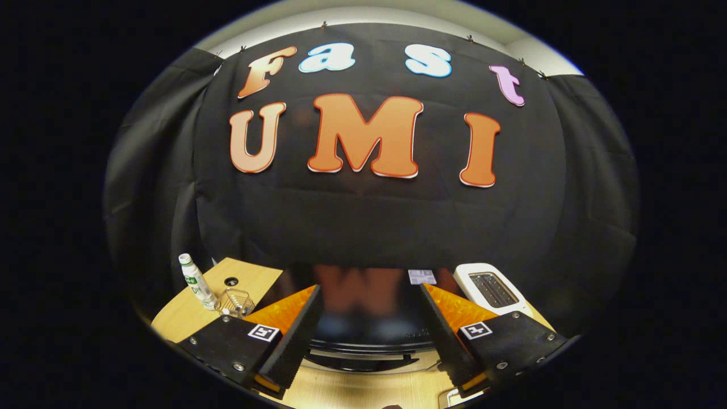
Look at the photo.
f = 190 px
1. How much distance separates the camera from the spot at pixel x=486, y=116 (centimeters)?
Looks like 46.8 centimeters.
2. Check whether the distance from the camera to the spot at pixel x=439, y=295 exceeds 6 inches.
No
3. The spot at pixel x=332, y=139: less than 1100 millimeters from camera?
Yes
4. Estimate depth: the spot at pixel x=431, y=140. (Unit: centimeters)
About 49.9 centimeters from the camera.
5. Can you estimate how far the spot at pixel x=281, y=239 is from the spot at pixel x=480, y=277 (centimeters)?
Looks like 64.9 centimeters.
